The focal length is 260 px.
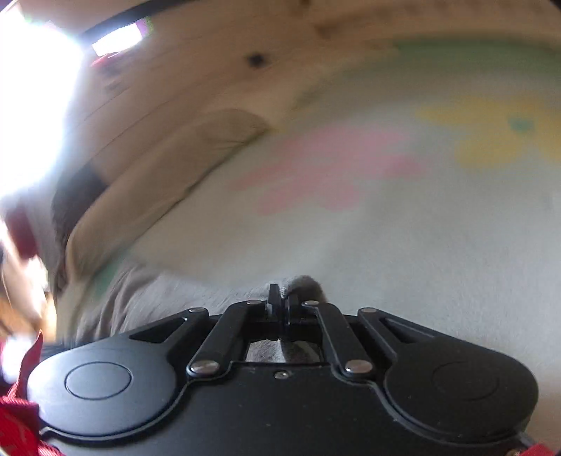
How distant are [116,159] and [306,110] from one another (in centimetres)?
61.1

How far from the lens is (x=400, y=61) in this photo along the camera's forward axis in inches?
24.41

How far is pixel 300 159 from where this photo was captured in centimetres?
40.2

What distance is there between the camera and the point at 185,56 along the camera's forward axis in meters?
0.732

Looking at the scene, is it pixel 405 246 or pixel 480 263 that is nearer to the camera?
pixel 480 263

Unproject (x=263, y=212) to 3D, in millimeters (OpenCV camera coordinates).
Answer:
(-27, -29, 340)

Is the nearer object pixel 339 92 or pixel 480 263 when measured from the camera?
pixel 480 263

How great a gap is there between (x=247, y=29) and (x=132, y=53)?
0.474 meters

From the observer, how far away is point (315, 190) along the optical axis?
32.2 centimetres

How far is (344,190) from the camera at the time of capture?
29.6 cm

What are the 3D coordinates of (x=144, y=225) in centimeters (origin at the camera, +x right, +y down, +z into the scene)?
(-29.2, -1.9, 49.1)

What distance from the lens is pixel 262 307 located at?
10.2cm

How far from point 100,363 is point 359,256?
0.207 m

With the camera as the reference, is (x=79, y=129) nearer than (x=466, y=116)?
No

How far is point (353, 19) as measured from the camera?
75.1cm

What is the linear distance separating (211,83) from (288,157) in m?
0.639

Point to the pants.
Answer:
(304, 282)

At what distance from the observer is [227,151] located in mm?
582
